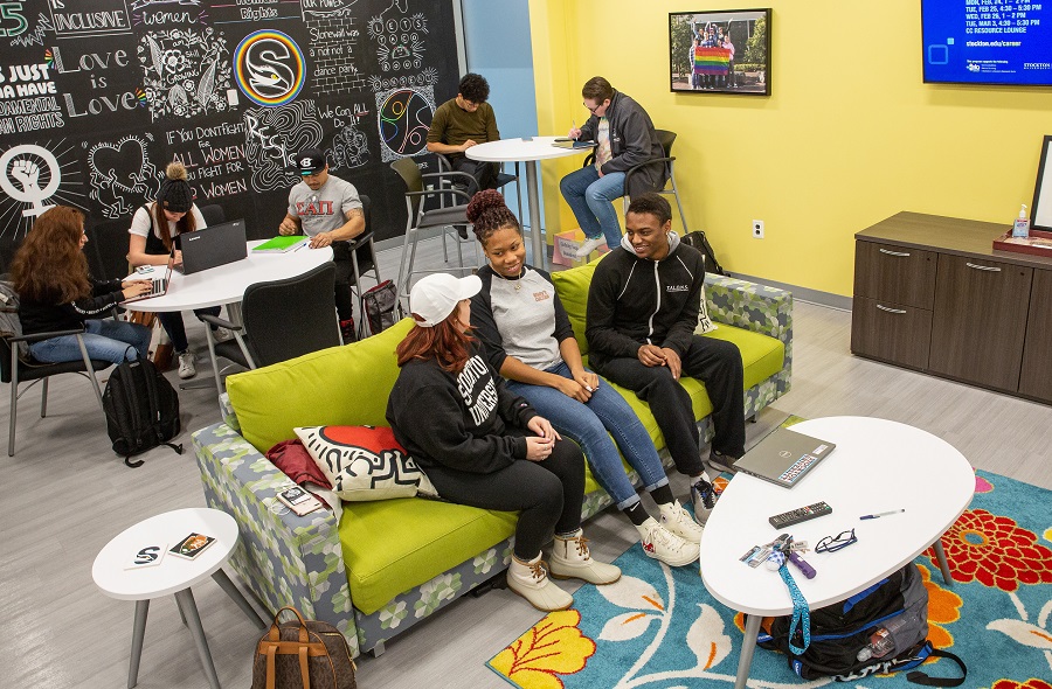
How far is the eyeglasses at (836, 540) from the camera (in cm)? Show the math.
Opposite edges: (814, 550), (857, 536)
True span across the line of sight ≈ 12.5 cm
Span in the image = √((857 - 814)² + (550 - 536)²) = 45 px
Focal length ≈ 890 px
Depth = focal length × true span / span in the image = 890 × 12.5 / 45 = 247.2 cm
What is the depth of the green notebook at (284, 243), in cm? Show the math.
Opposite edges: (254, 247), (306, 244)
True span across the line of sight ≈ 29.0 cm
Span in the image = √((306 - 254)² + (247 - 244)²) = 52 px
Depth = focal length × true span / span in the image = 890 × 29.0 / 52 = 496.3 cm
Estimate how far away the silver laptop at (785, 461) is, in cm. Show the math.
Opposite edges: (734, 465), (835, 445)
True span across the line of sight ≈ 33.3 cm
Span in the image = √((835 - 734)² + (465 - 445)²) = 103 px
Depth = focal length × true span / span in the image = 890 × 33.3 / 103 = 287.7 cm
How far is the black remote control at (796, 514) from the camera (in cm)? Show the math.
Opposite edges: (770, 524), (830, 506)
True span across the line of sight ≈ 18.2 cm
Span in the image = √((830 - 770)² + (524 - 506)²) = 63 px
Depth = focal length × true span / span in the image = 890 × 18.2 / 63 = 257.1 cm
